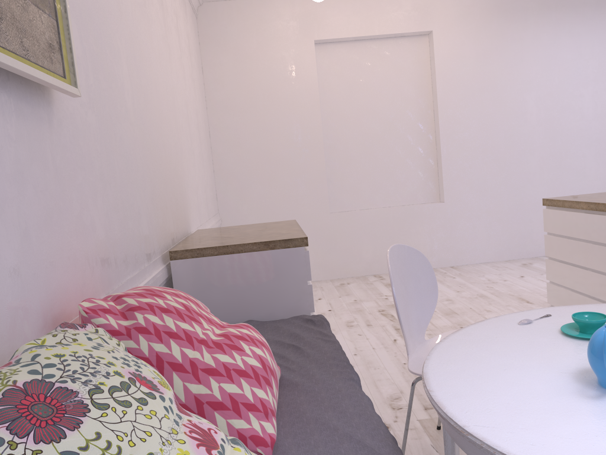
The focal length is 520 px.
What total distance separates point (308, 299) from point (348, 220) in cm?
308

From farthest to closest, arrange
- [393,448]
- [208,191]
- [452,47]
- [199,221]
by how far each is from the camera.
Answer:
1. [452,47]
2. [208,191]
3. [199,221]
4. [393,448]

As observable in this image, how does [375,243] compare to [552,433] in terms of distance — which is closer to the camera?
[552,433]

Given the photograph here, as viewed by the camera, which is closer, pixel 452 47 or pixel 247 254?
pixel 247 254

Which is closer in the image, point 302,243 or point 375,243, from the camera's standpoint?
point 302,243

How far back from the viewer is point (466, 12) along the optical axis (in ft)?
17.8

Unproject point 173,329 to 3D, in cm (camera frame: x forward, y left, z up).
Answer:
(125, 31, -24)

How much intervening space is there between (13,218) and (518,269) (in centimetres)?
497

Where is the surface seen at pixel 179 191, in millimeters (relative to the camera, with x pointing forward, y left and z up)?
(3158, 746, 215)

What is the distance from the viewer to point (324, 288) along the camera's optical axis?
5.18m

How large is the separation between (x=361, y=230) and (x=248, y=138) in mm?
1519

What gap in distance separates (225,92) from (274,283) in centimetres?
333

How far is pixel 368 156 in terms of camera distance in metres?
5.63

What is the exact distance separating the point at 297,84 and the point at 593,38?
3.18m

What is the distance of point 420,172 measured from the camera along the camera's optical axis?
5.68 meters

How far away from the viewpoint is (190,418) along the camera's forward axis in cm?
83

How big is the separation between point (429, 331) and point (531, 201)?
2.82 m

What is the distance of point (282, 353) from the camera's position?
194 cm

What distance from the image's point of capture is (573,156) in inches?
222

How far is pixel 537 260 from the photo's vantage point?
18.2 feet

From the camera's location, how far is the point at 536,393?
112cm

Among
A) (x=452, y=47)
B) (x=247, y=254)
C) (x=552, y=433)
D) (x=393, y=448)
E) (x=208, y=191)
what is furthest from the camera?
(x=452, y=47)

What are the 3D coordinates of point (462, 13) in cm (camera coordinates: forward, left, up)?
(541, -165, 221)
